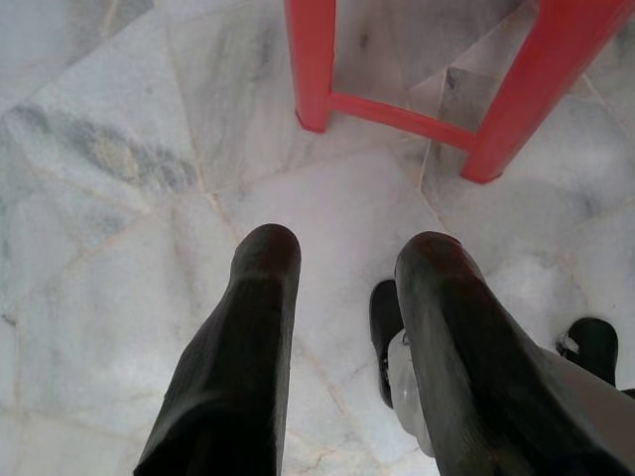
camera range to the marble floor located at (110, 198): 70.3cm
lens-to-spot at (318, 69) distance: 46.9cm
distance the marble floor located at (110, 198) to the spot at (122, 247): 8.9cm
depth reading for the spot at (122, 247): 69.5cm
